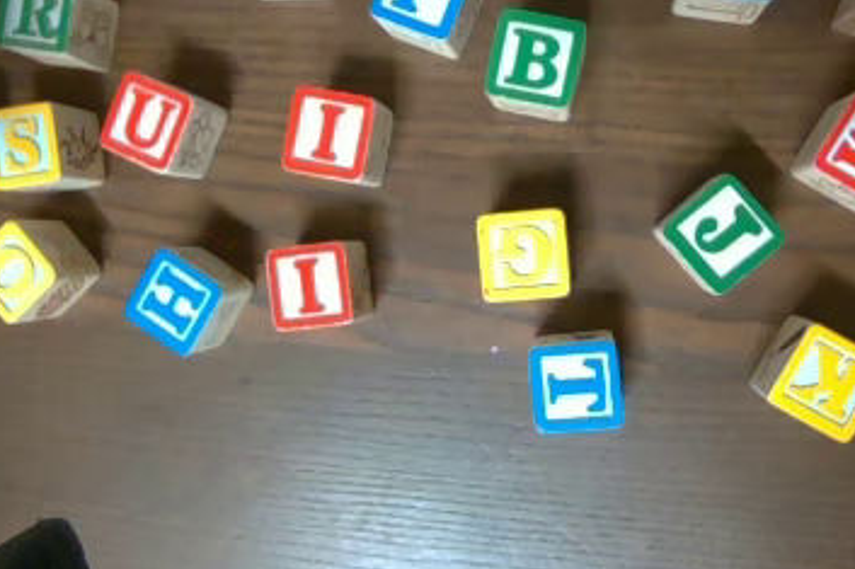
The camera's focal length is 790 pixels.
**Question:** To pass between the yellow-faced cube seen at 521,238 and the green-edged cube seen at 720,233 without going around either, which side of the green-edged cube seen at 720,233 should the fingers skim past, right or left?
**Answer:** left

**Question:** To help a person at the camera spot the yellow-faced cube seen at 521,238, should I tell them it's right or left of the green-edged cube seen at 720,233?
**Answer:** left

